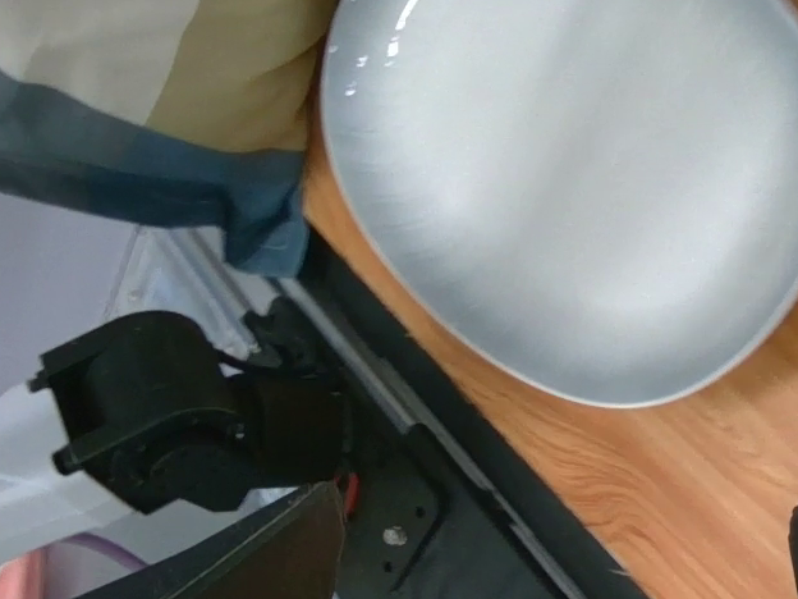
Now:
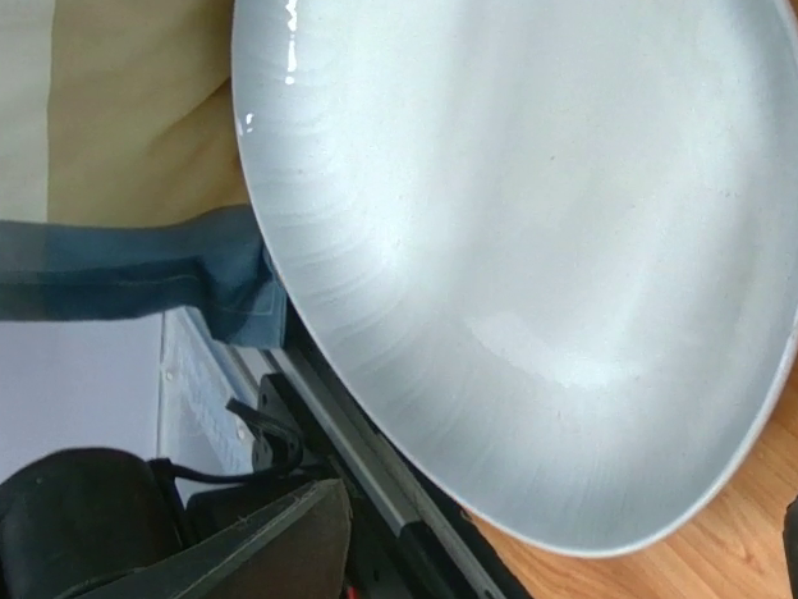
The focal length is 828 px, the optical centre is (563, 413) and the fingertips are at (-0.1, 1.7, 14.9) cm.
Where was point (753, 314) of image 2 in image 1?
[768, 270]
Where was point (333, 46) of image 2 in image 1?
[424, 43]
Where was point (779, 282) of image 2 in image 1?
[793, 248]
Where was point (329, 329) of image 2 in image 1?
[396, 254]
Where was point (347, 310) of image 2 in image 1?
[410, 242]
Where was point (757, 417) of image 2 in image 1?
[757, 335]
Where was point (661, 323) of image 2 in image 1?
[692, 274]
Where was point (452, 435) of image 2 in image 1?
[511, 335]
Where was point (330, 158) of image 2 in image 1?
[402, 126]
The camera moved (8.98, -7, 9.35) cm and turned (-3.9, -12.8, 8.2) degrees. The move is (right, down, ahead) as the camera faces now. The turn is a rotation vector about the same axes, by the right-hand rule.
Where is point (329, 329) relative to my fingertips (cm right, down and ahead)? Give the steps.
Match in image 1: (396, 254)
Lens distortion: small
Without the rotation = (396, 254) rotated by (3.9, 12.8, -8.2) degrees = (557, 211)
Parallax in x = 557 - 329 = 228 px
Pixels from centre = 557 - 563 = -6 px
Depth = (focal length * move right - pixels from centre * move ahead) / parallax = (828 * 8.98 - (-6) * 9.35) / 228 = (7435.44 - (-56.1)) / 228 = 7491.54 / 228 = 32.9 cm
Right of the camera = (x - centre x) * depth / focal length = (329 - 563) * 32.9 / 828 = -9.3 cm
Down from the camera = (y - centre y) * depth / focal length = (329 - 413) * 32.9 / 828 = -3.3 cm
Offset = (right, down, depth) - fingertips = (-9.3, -3.3, 32.9) - (-0.1, 1.7, 14.9) = (-9.2, -5.0, 18.0) cm
Between the fingers? no
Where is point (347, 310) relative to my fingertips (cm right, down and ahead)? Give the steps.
Match in image 1: (410, 242)
Lens distortion: small
Without the rotation = (410, 242) rotated by (3.9, 12.8, -8.2) degrees = (569, 197)
Parallax in x = 569 - 347 = 222 px
Pixels from centre = 569 - 563 = 6 px
Depth = (focal length * move right - pixels from centre * move ahead) / parallax = (828 * 8.98 - 6 * 9.35) / 222 = (7435.44 - 56.1) / 222 = 7379.34 / 222 = 33.2 cm
Right of the camera = (x - centre x) * depth / focal length = (347 - 563) * 33.2 / 828 = -8.7 cm
Down from the camera = (y - centre y) * depth / focal length = (310 - 413) * 33.2 / 828 = -4.1 cm
Offset = (right, down, depth) - fingertips = (-8.7, -4.1, 33.2) - (-0.1, 1.7, 14.9) = (-8.6, -5.8, 18.3) cm
Between the fingers? no
